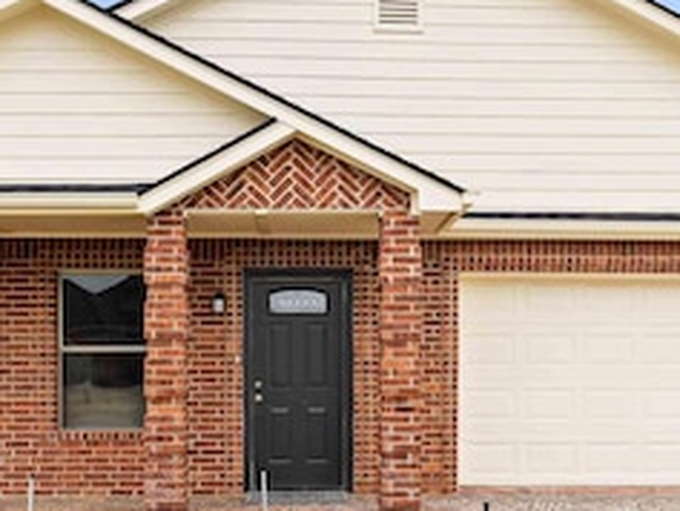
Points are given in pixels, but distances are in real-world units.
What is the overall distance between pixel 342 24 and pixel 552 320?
4378mm

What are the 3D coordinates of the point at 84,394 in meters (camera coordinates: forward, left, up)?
(10.28, 2.83, -1.55)

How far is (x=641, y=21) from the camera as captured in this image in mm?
11901

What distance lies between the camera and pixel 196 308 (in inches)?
407

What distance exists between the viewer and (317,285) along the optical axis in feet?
34.6

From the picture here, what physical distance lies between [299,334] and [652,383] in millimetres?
4276

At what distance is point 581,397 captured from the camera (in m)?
11.1

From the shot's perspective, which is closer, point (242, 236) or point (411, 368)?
point (411, 368)

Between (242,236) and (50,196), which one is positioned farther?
(242,236)

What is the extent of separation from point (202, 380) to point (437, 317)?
2.80 meters

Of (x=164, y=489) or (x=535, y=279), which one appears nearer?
(x=164, y=489)

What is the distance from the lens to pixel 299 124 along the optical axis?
8.78 meters

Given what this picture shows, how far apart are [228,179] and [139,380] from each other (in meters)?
2.84

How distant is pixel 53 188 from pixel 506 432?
5.75 metres

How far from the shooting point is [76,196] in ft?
28.9

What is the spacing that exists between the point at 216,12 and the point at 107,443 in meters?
5.35

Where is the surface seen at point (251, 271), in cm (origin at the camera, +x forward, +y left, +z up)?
(1049, 99, -20)

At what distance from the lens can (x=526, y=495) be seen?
10589 mm

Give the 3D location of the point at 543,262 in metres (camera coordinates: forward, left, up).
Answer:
(11.10, -2.35, -0.11)

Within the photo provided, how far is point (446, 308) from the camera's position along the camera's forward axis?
432 inches

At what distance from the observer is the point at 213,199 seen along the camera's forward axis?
28.9ft
